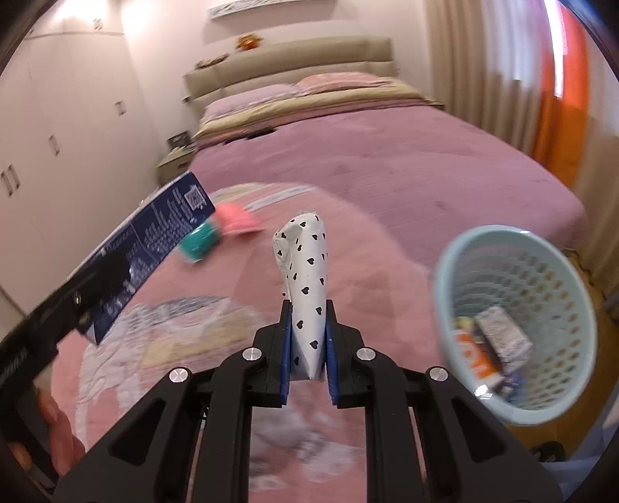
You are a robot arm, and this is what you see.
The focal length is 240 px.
the camera and the spot at pixel [204, 278] more than 50 cm apart?
=> nope
Work out how far the spot at pixel [350, 136] is from the spot at pixel [204, 278]. (in centimetres)
=> 100.5
i need the depth for the spot at pixel [350, 136]
(in centimetres)
=> 101.9
I'd like to know the distance between the spot at pixel [286, 173] and the spot at pixel [156, 124]. (in centimetres)
=> 196.9
Tell me how far it is between the spot at pixel [366, 341] and the spot at pixel [144, 183]. (in centimetres)
=> 212.3
From this vantage point, how far off is the spot at pixel [144, 183]? (in centimetres)
=> 160.5
Looking at this photo, is the spot at pixel [290, 173] or the spot at pixel [156, 124] farther from where the picture was taken?
=> spot at pixel [156, 124]
